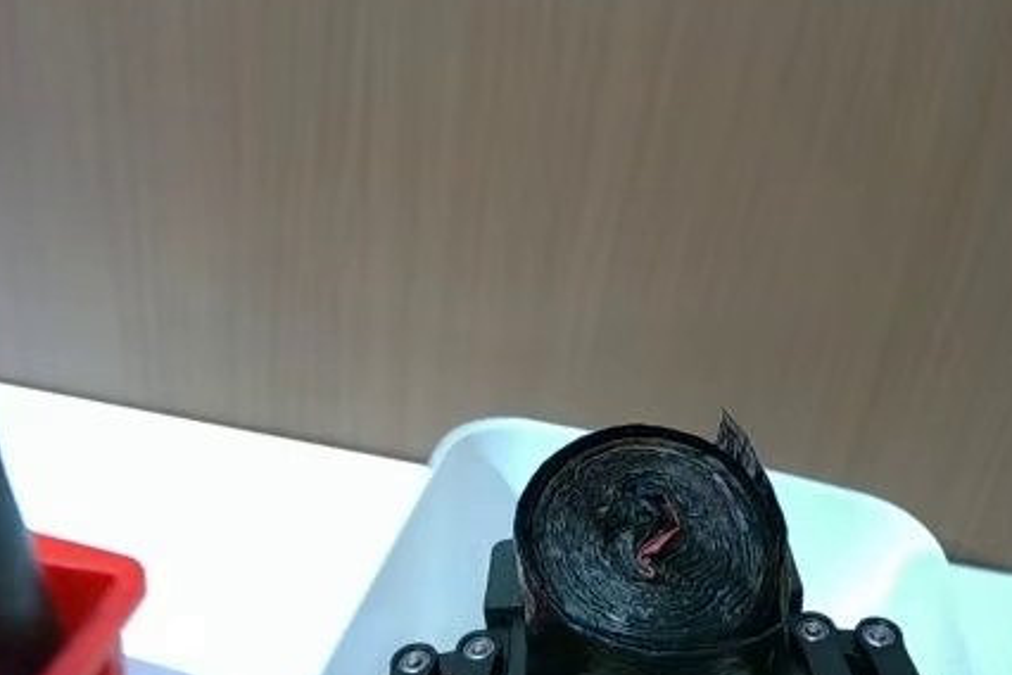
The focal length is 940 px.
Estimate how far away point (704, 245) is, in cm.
45.8
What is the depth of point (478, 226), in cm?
46.4
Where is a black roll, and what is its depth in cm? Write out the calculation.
Location: (656, 571)
Edge pixels: (525, 605), (798, 580)
Size in pixels = √((798 - 525)² + (605 - 580)²) = 274 px
Actual size ≈ 3.9 cm
Distance = focal length · actual size / size in pixels = 940 · 3.9 / 274 = 13.4 cm
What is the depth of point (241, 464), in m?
0.498
